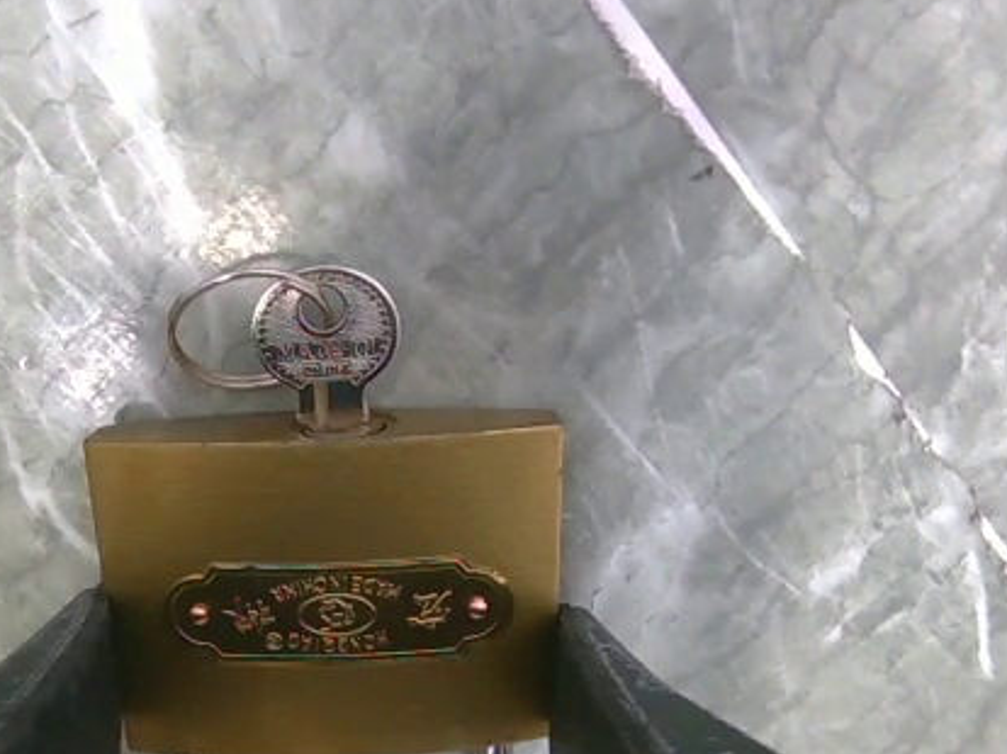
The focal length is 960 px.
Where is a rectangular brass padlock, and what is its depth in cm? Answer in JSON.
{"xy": [334, 572], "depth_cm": 13.5}
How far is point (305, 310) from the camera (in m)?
0.137
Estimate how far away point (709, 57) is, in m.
0.129
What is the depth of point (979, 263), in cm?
14.0
